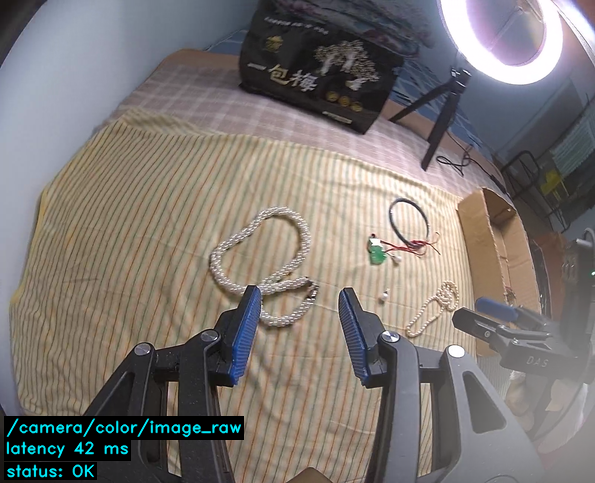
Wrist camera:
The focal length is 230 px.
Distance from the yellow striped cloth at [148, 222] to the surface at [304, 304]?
about 17.0 centimeters
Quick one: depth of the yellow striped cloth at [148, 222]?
about 19.0 centimeters
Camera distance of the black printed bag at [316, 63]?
about 26.6 centimeters
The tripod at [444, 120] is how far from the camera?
about 30.1 centimeters
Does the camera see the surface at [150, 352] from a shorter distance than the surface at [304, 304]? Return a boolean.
true
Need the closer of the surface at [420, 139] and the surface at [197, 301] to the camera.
the surface at [197, 301]
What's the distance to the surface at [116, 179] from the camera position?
about 19.5 centimeters
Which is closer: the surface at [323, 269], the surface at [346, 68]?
the surface at [323, 269]
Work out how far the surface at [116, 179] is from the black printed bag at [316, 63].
about 30.8 centimeters
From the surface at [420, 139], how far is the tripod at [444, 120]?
about 10.4 centimeters
